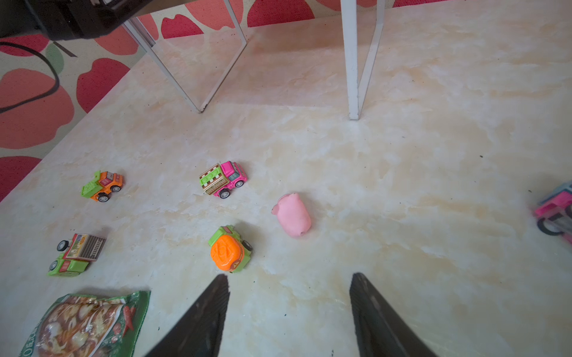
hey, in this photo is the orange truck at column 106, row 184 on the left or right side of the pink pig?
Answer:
left
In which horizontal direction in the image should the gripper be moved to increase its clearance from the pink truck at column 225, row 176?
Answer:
right
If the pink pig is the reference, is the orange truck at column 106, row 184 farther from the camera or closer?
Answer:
farther
